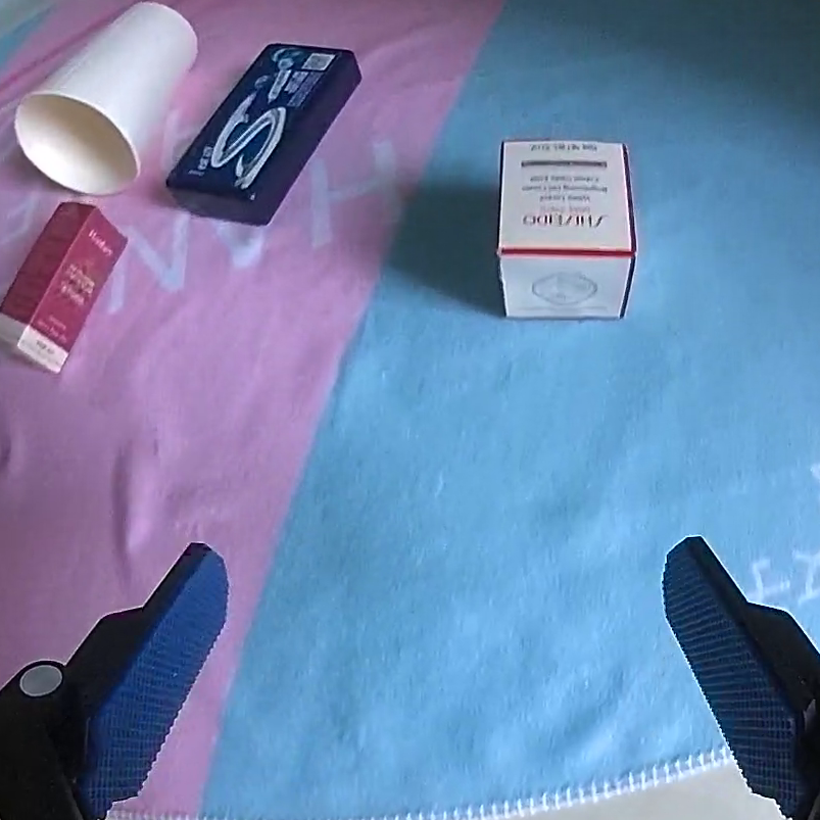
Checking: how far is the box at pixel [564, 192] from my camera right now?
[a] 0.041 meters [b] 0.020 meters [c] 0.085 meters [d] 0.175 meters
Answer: d
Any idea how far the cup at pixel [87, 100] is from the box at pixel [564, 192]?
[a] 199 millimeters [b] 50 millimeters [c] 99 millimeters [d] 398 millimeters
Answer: a
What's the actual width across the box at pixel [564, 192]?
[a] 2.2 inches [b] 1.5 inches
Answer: b
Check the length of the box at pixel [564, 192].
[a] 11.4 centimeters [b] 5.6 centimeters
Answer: b
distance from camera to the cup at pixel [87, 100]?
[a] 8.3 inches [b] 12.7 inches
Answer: a
